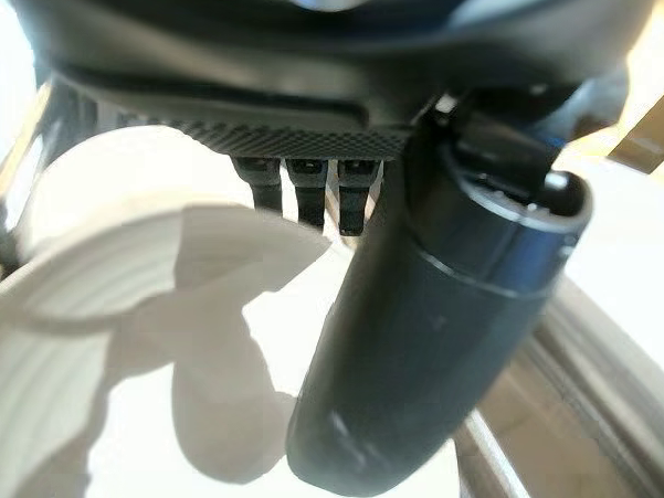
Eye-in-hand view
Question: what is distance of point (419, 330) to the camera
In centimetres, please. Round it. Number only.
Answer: 6

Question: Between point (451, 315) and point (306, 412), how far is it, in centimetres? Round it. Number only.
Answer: 5

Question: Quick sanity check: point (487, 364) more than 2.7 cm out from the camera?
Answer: Yep

